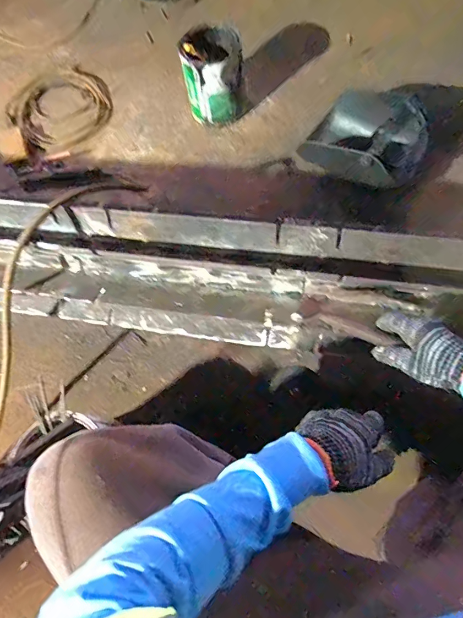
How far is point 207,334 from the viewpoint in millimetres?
746

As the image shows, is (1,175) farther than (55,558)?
Yes

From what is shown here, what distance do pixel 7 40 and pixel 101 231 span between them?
4.044 ft

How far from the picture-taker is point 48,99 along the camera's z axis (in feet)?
4.341

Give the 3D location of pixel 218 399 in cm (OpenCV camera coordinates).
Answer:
(-2.8, 20.3, 91.9)

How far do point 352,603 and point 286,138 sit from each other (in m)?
1.156

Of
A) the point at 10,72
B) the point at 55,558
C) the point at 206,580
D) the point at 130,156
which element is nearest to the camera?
the point at 206,580

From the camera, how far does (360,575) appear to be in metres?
0.419

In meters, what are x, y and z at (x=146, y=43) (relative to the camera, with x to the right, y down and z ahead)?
(-0.291, -0.915, 1.392)

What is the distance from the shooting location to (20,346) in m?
0.987

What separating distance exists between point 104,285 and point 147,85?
2.987ft

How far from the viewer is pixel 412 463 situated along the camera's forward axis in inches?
31.08

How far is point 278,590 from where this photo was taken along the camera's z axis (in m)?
0.399

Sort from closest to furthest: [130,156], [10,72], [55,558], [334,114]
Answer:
[55,558] < [334,114] < [130,156] < [10,72]

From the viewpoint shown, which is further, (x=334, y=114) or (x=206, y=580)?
(x=334, y=114)

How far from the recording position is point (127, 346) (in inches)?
37.74

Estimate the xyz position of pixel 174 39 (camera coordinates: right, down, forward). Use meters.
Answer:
(-0.188, -0.898, 1.345)

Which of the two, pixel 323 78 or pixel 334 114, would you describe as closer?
pixel 334 114

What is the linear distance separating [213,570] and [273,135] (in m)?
1.180

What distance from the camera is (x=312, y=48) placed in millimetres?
1340

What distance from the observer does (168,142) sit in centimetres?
120.6

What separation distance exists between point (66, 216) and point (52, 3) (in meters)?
1.405

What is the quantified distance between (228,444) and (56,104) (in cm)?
118.5
